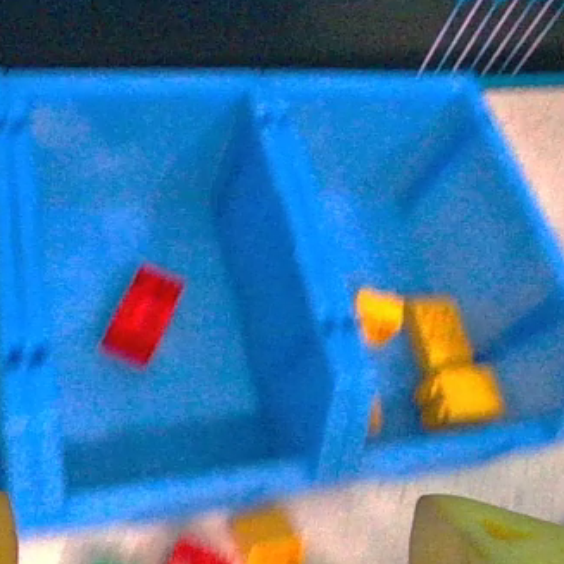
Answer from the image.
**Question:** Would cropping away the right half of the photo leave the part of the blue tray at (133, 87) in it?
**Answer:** yes

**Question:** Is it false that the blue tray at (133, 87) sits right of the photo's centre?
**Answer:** yes

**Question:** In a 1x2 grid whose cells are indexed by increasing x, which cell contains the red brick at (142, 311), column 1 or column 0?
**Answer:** column 0

